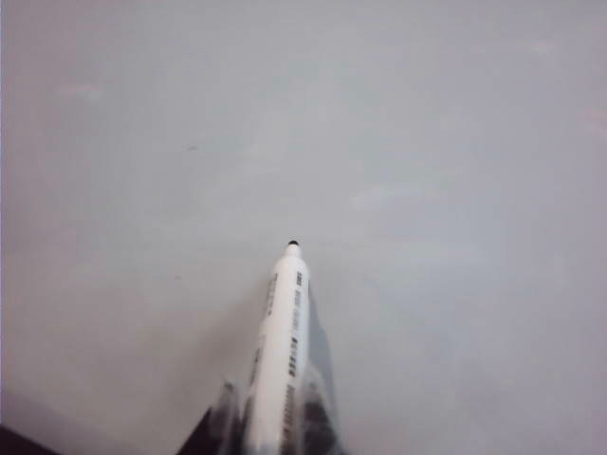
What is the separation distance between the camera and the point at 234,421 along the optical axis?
3.57 inches

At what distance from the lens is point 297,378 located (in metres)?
0.11

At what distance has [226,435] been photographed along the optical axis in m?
0.08
